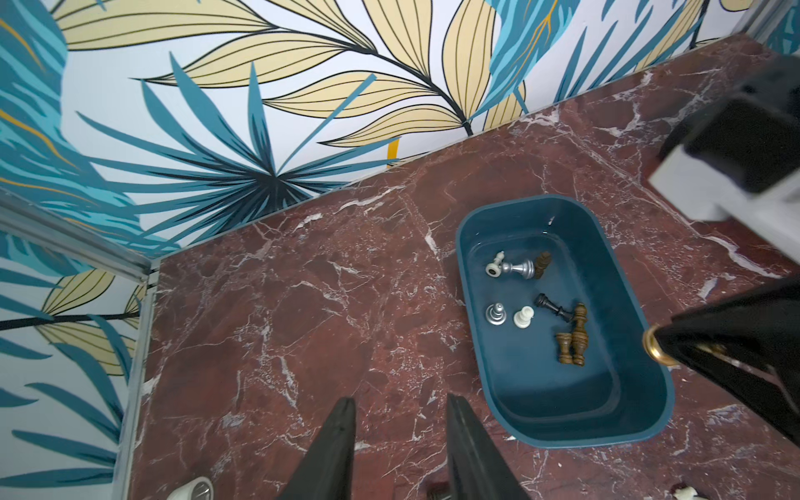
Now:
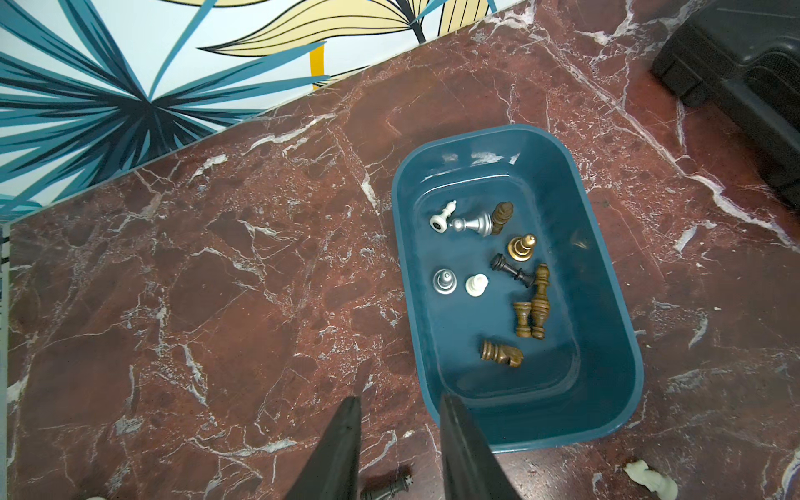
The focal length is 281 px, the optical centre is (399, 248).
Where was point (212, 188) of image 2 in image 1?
[310, 237]
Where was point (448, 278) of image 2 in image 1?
[499, 310]
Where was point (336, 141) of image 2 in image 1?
[405, 205]
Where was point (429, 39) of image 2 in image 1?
[476, 133]
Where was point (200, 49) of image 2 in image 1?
[318, 143]
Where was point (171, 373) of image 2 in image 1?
[269, 379]
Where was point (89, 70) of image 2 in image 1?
[248, 156]
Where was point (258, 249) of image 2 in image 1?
[343, 284]
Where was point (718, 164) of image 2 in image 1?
[729, 227]
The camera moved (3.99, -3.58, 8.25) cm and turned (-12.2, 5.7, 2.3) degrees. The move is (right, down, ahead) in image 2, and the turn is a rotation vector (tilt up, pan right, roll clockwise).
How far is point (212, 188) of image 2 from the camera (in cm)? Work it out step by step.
Same point in image 1: (310, 237)
Lens distortion: small
With the camera's turn undone = (310, 237) rotated by (12.2, -5.7, -2.3) degrees = (273, 178)
Parallax in x = 273 − 212 = 61 px
Pixels from centre = 273 − 399 = -126 px
Depth = (focal length × move right − pixels from centre × move ahead) / parallax = (281 × 3.99 − (-126) × 8.25) / 61 = (1121.19 − (-1039.5)) / 61 = 2160.69 / 61 = 35.4 cm
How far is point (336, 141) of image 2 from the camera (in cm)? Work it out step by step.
Same point in image 1: (405, 205)
Lens distortion: small
With the camera's turn undone = (405, 205) rotated by (12.2, -5.7, -2.3) degrees = (373, 141)
Parallax in x = 373 − 336 = 37 px
Pixels from centre = 373 − 399 = -26 px
Depth = (focal length × move right − pixels from centre × move ahead) / parallax = (281 × 3.99 − (-26) × 8.25) / 37 = (1121.19 − (-214.5)) / 37 = 1335.69 / 37 = 36.1 cm
